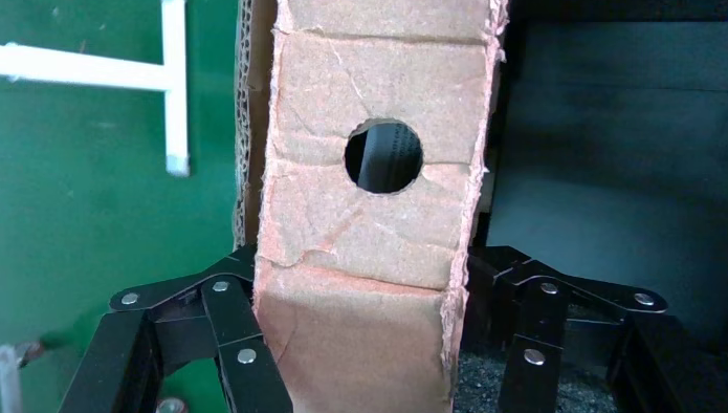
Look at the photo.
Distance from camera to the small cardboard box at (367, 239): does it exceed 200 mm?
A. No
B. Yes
A.
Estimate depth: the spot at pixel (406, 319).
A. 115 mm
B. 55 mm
A.
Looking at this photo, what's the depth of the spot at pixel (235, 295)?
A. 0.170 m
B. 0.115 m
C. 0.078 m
B.
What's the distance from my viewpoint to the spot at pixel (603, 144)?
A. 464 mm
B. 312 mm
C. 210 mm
B.
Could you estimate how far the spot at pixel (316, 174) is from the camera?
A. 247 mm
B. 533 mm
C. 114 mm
C.
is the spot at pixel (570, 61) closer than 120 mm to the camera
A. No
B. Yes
A.
